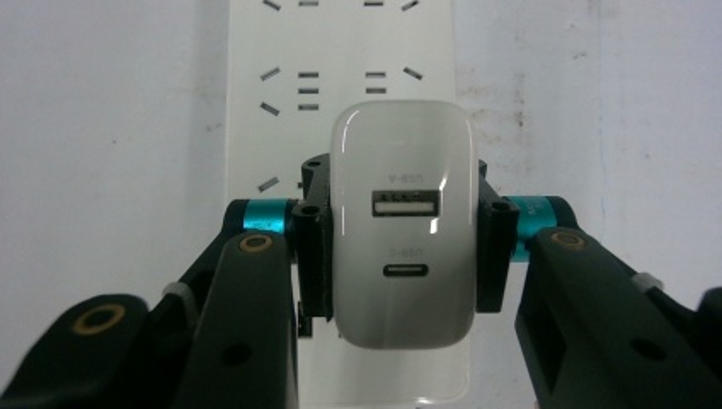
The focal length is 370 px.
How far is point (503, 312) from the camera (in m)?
0.161
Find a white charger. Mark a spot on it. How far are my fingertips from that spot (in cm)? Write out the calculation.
Where the fingertips would meet: at (389, 225), depth ≈ 11.2 cm
White charger: at (404, 174), depth ≈ 8.8 cm
Forward = object depth - fingertip depth = 8.8 - 11.2 = -2.4 cm
Right of the fingertips ≈ 0.1 cm
Down from the fingertips ≈ -1.3 cm
Distance = √(forward² + right² + down²) = √((-2.4)² + 0.1² + (-1.3)²) = 2.7 cm
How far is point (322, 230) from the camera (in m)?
0.083
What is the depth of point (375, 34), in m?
0.142
